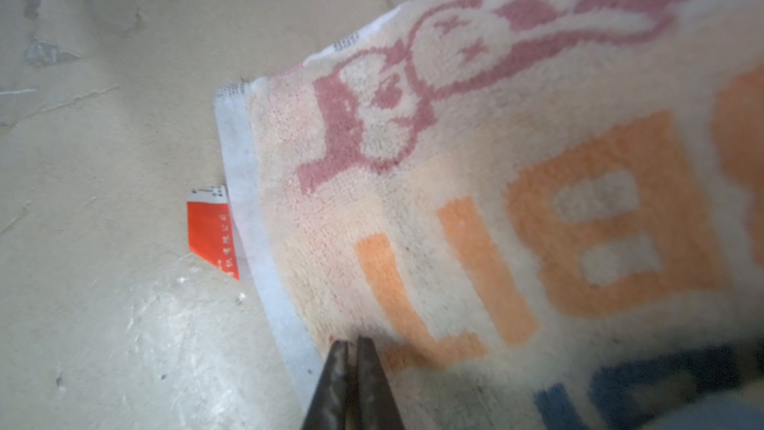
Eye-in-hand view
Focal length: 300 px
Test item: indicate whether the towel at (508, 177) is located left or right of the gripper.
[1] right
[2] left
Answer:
[1] right
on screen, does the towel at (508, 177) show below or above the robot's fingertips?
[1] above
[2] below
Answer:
[1] above
